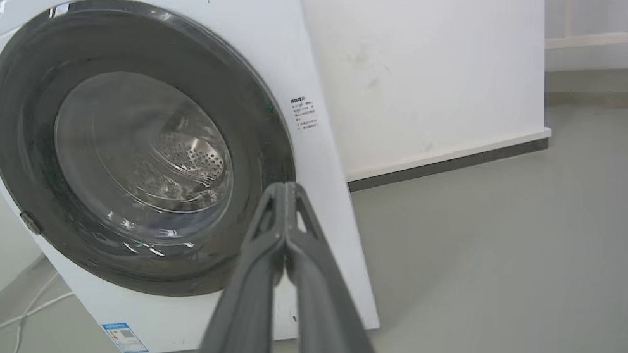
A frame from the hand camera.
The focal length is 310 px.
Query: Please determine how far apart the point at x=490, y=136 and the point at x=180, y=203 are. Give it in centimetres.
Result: Looks like 99.3 centimetres.
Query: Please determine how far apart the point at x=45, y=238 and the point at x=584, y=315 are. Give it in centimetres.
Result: Looks like 98.8 centimetres.
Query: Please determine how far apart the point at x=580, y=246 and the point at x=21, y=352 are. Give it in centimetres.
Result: Looks like 154.1 centimetres.
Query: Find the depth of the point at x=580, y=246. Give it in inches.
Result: It's roughly 29.5 inches from the lens.
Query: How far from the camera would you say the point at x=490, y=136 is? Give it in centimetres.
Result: Maybe 109.1 centimetres.
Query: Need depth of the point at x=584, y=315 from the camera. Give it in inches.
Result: That's 24.2 inches.
